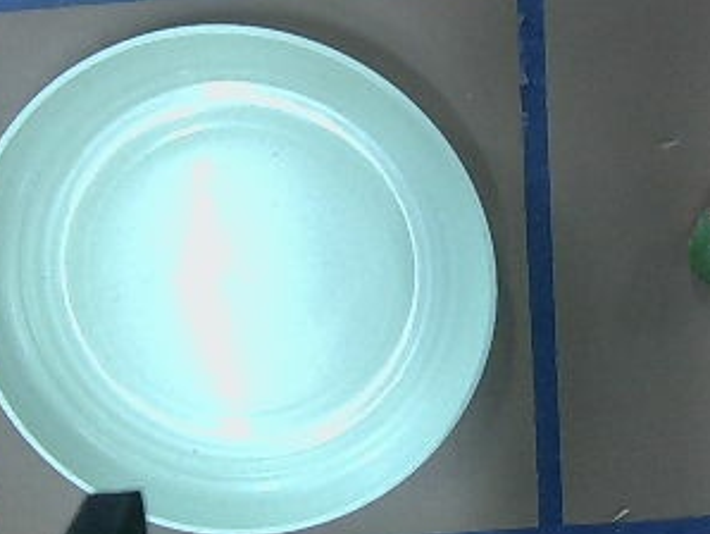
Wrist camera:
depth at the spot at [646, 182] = 42.5 centimetres
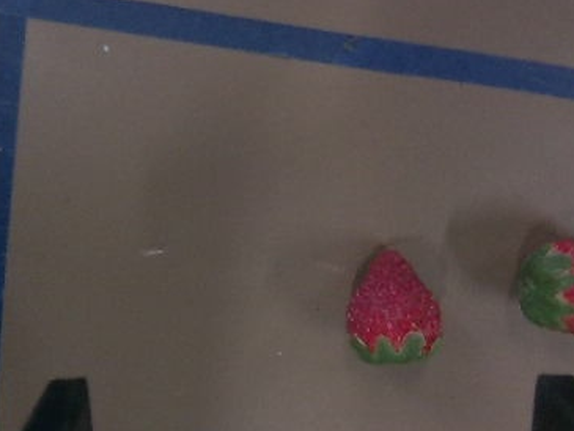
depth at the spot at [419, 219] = 24.8 centimetres
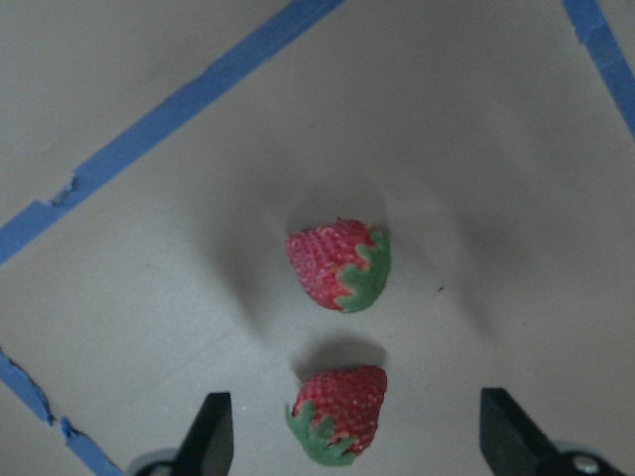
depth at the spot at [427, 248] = 17.3 centimetres
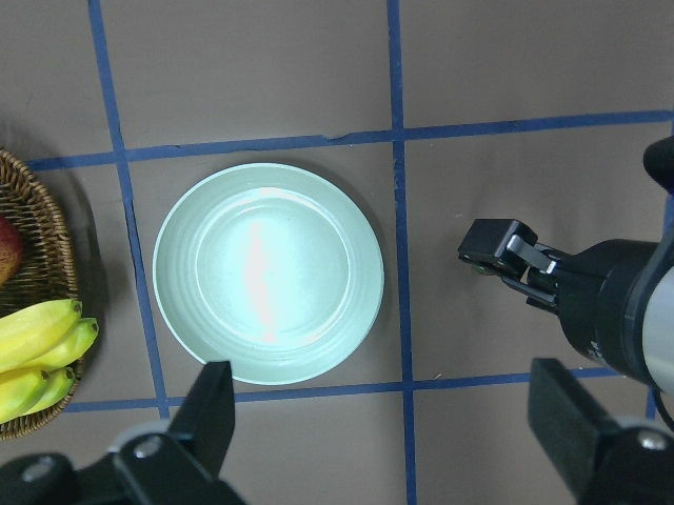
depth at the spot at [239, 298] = 44.5 centimetres
